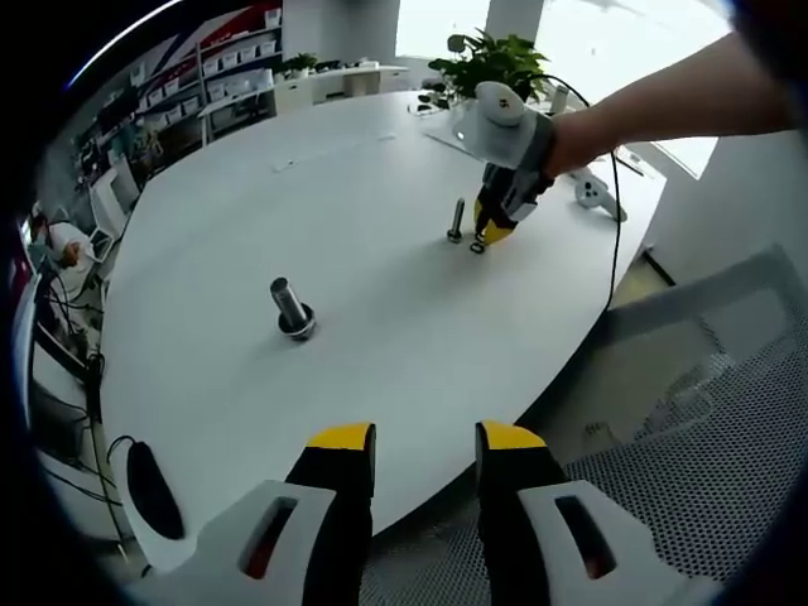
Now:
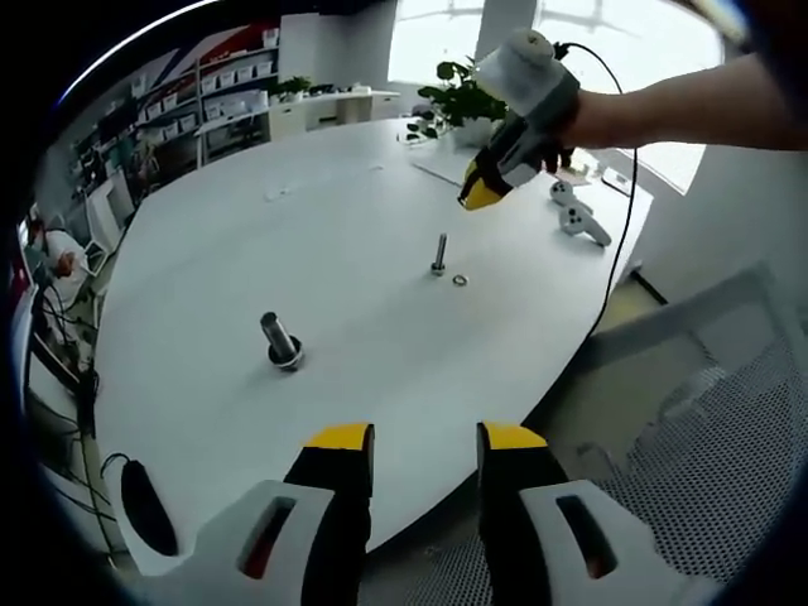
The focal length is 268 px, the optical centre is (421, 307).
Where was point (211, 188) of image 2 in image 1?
[217, 164]
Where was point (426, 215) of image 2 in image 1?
[439, 183]
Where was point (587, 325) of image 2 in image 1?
[604, 299]
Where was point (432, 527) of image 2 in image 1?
[446, 504]
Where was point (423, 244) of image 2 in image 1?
[438, 210]
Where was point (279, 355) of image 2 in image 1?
[290, 324]
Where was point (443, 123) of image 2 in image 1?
[455, 95]
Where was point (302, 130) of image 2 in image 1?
[309, 104]
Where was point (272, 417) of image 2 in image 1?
[281, 389]
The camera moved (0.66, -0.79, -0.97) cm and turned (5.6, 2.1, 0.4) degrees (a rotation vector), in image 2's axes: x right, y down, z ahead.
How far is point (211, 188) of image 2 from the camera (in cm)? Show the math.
In image 1: (217, 164)
Lens distortion: too large to triangulate
Depth ≈ 51.8 cm
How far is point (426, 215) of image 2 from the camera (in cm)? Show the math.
In image 1: (439, 183)
Lens distortion: too large to triangulate
Depth ≈ 45.9 cm
